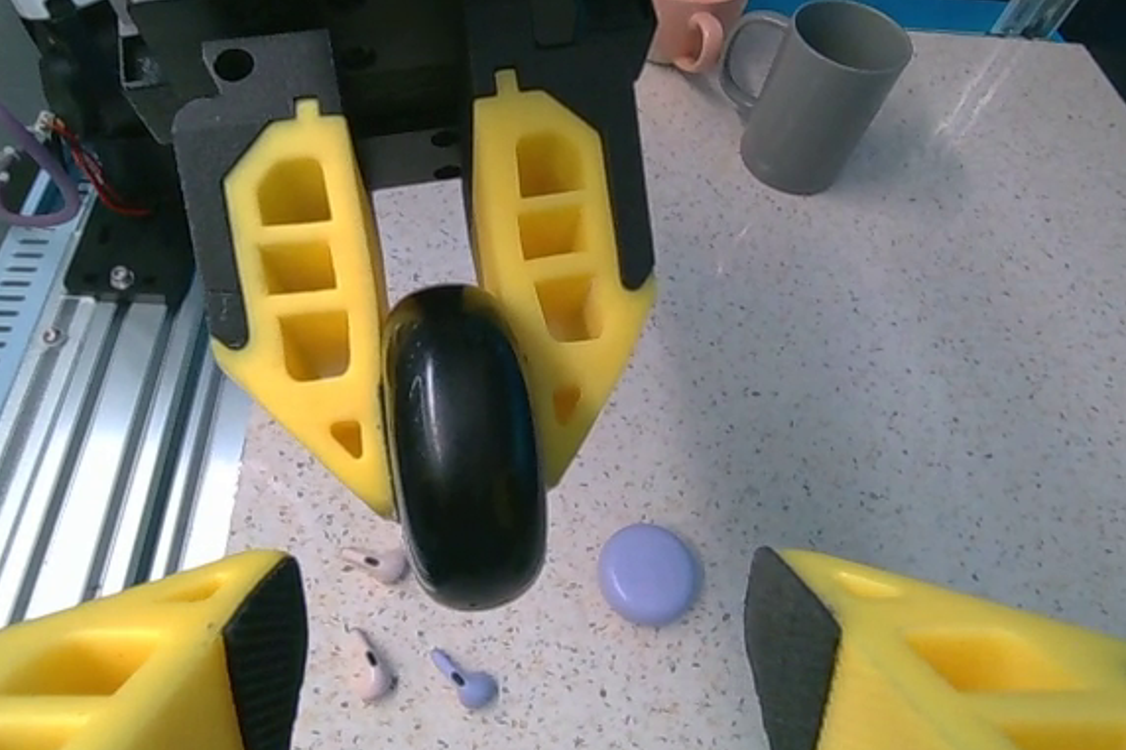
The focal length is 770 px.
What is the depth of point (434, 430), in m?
0.10
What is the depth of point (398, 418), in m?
0.10
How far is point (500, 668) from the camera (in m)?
0.36
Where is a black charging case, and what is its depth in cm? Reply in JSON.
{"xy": [463, 443], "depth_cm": 9.8}
